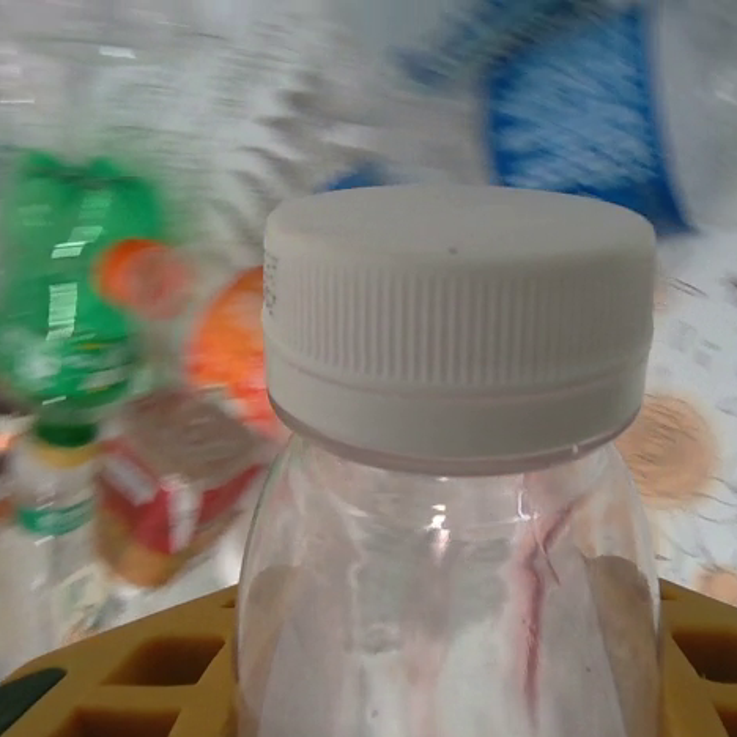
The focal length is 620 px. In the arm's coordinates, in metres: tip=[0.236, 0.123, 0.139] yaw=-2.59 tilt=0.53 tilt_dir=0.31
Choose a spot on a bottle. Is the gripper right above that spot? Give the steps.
Bottle: pixel (451, 591)
Going straight down, the gripper lands at: (645, 363)
Offset right in the picture ≈ 0.015 m (measured in the arm's xy plane; from this camera angle, the point appears left of the landing spot)
Offset up in the picture ≈ 0.024 m (measured in the arm's xy plane; from this camera angle, the point appears below the landing spot)
Picture right, in the arm's axes = (cos(yaw), sin(yaw)) = (cos(-2.59), sin(-2.59)) = (-0.852, -0.524)
Picture up, in the arm's axes = (-sin(yaw), cos(yaw)) = (0.524, -0.852)
Move = offset right · picture right + offset up · picture up = 0.015 · (-0.852, -0.524) + 0.024 · (0.524, -0.852) = (0.000, -0.028) m
New position = tip + move = (0.236, 0.123) + (0.000, -0.028) = (0.236, 0.095) m
Length of the move = √(0.000² + (-0.028)²) = 0.028 m
Lined up (within 0.02 m)? 0.028 ≥ 0.02, so no
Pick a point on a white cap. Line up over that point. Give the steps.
White cap: pixel (451, 323)
Going straight down, the gripper lands at: (645, 363)
Offset right in the picture ≈ 0.013 m (measured in the arm's xy plane; from this camera angle, the point appears left of the landing spot)
Offset up in the picture ≈ 0.050 m
Picture right, in the arm's axes = (cos(yaw), sin(yaw)) = (cos(-2.59), sin(-2.59)) = (-0.852, -0.524)
Picture up, in the arm's axes = (-sin(yaw), cos(yaw)) = (0.524, -0.852)
Move = offset right · picture right + offset up · picture up = 0.013 · (-0.852, -0.524) + 0.050 · (0.524, -0.852) = (0.015, -0.049) m
New position = tip + move = (0.236, 0.123) + (0.015, -0.049) = (0.251, 0.074) m
Length of the move = √(0.015² + (-0.049)²) = 0.051 m
Lined up before moving (within 0.02 m)? 0.051 ≥ 0.02, so no
